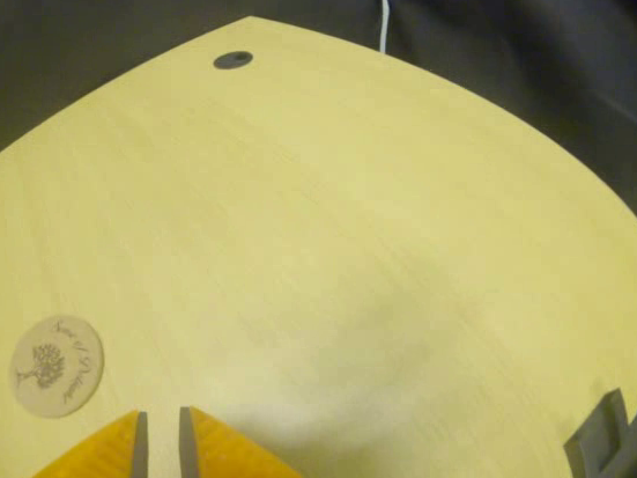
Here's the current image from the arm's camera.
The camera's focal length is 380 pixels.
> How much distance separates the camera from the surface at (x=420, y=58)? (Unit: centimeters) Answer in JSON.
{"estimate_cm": 66}
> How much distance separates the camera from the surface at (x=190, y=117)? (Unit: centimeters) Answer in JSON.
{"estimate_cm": 40}
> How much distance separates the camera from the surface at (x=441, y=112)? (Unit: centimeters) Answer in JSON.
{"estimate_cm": 36}
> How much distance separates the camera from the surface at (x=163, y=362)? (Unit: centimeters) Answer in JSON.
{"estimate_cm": 22}
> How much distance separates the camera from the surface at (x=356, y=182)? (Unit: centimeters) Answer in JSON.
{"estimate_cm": 31}
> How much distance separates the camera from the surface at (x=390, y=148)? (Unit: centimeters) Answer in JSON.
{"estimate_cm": 33}
